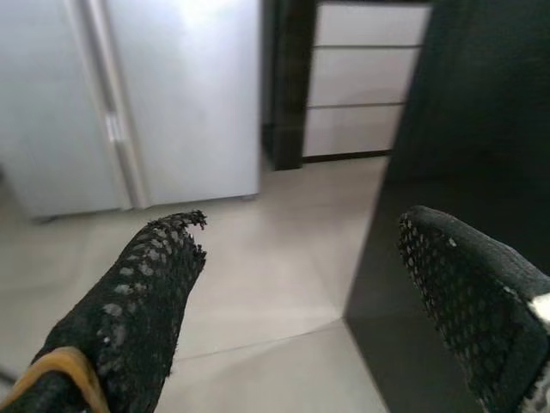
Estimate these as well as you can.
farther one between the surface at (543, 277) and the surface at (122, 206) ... surface at (122, 206)
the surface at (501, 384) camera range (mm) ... 63
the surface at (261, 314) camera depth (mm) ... 871
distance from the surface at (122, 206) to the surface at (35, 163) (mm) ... 262
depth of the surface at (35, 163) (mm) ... 974
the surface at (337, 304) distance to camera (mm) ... 902
